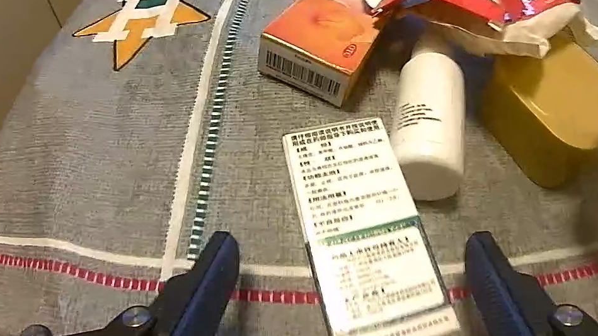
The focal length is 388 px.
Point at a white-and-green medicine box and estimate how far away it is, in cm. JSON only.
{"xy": [365, 240], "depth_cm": 10.7}
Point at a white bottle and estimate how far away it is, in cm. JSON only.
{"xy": [431, 120], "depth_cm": 14.2}
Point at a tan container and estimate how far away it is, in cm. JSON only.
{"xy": [544, 114], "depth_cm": 14.7}
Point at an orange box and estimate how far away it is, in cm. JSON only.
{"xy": [320, 32], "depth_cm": 17.6}
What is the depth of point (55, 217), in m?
0.134
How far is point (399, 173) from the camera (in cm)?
12.1
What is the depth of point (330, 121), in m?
0.175
